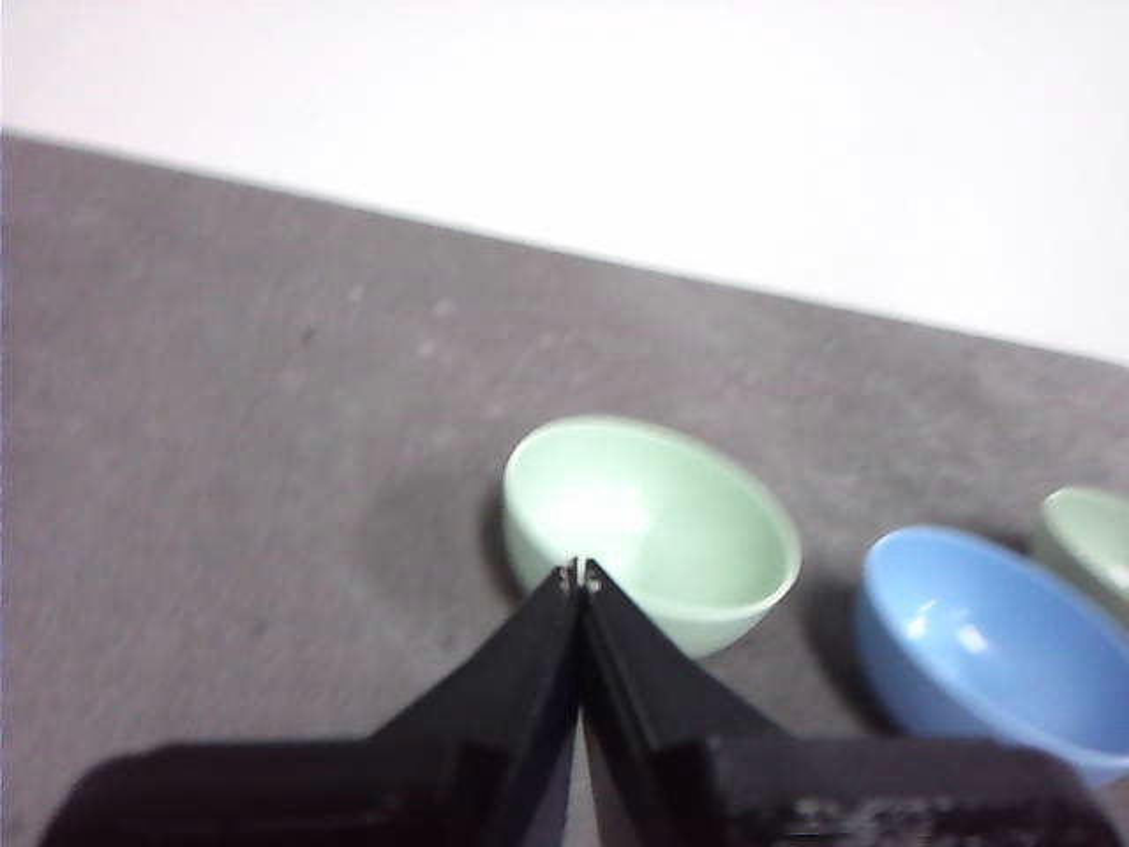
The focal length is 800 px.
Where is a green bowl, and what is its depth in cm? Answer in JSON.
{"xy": [628, 494], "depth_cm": 42.4}
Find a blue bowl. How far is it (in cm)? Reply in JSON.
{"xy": [978, 644], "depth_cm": 42.0}
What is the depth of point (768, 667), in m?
0.387
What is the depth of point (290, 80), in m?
0.705
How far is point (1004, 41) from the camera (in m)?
0.814
